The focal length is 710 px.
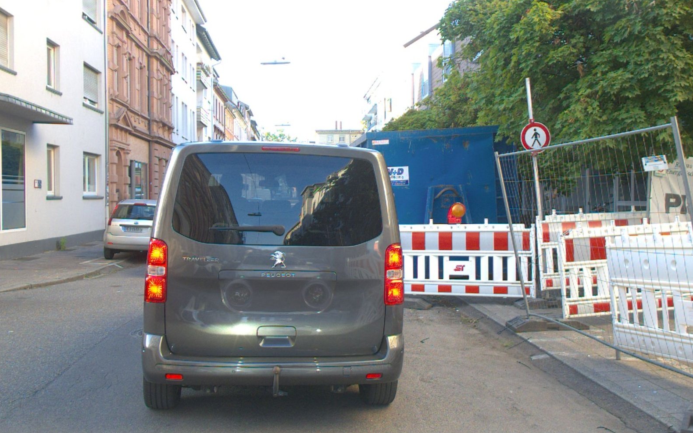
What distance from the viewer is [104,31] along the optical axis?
25144 millimetres

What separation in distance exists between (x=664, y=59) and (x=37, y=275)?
1183 cm

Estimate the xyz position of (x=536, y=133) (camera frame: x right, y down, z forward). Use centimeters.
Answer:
(264, -111, 984)

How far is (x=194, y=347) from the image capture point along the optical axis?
4.63 meters

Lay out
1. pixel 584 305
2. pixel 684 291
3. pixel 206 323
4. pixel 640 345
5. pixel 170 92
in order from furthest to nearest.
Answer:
1. pixel 170 92
2. pixel 584 305
3. pixel 640 345
4. pixel 684 291
5. pixel 206 323

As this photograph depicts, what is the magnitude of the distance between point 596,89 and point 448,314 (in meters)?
3.48

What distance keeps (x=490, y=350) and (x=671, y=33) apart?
5334 millimetres

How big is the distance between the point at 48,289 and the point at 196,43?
3906 cm

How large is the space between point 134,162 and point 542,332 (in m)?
24.9

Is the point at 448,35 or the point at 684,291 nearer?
the point at 684,291

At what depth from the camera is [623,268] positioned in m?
6.55

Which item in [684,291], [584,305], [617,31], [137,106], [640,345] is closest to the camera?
[684,291]

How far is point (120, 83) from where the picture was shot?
2747 centimetres

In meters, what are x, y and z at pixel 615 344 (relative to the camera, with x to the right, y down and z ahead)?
(2.61, 1.18, 6.93)

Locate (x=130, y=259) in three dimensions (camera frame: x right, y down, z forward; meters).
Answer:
(-5.45, 1.04, 17.83)

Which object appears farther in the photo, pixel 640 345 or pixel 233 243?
pixel 640 345

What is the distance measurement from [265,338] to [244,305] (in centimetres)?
25

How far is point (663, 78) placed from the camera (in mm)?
8821

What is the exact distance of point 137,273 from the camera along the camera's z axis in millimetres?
14995

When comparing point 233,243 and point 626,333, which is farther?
point 626,333

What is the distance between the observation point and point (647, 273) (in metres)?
6.22

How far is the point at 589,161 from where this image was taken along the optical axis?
47.5 feet

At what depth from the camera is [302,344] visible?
4682 mm
